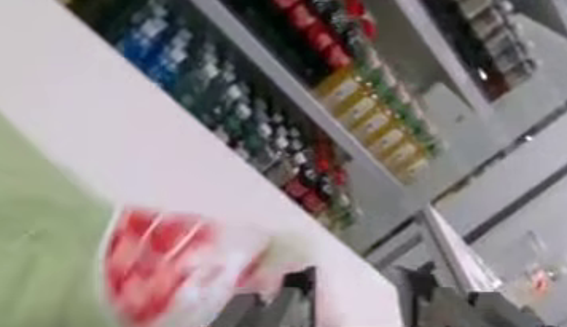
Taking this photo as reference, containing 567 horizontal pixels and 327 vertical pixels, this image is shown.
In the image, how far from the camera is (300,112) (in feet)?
5.295

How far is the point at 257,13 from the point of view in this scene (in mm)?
1224

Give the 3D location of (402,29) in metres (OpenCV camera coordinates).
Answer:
(0.373, -0.418, 1.601)

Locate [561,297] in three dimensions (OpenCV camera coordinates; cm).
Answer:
(169.5, 81.6, 305.5)

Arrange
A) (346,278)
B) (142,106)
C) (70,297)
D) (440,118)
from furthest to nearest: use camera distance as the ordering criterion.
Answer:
(440,118)
(346,278)
(142,106)
(70,297)

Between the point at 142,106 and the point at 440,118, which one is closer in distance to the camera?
the point at 142,106

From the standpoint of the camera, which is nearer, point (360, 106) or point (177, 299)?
point (177, 299)

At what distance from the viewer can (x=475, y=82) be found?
1.432m

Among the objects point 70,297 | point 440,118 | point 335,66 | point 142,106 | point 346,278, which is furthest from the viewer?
point 440,118

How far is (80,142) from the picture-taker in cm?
35.7

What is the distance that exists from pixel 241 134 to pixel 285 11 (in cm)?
34.2

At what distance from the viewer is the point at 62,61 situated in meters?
0.397

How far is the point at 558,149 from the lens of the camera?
94.18 inches

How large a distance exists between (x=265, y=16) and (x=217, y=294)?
965 millimetres

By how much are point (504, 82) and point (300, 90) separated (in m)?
0.624

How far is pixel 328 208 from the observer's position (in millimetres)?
1540

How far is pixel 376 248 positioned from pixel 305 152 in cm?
35.8

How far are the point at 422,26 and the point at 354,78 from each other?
215 millimetres

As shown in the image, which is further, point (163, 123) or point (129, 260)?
point (163, 123)

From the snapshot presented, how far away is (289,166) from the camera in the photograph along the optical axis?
1.427 metres

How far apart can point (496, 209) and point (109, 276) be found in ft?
8.400

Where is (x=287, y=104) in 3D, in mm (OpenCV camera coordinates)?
(16, -178, 1587)

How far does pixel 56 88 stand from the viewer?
373mm
